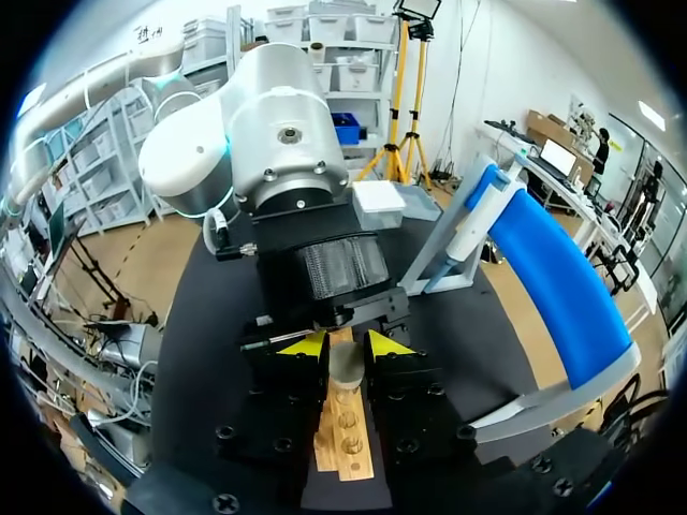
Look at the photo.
(1) Find the depth of the white pipette at (472,225).
Solution: Around 22.2 cm
(2) From the camera, how far is pixel (370,417)?
Solution: Around 25.5 cm
(3) From where this photo was taken, how far away is pixel (498,133)?
Solution: Around 155.8 cm
(4) does pixel (215,356) sit further than 10 cm away from the lens
Solution: Yep
(5) How much distance separates the camera from pixel (369,415)?
Solution: Around 25.8 cm
(6) What's the depth of pixel (430,187) in this frame?
Solution: Around 225.6 cm
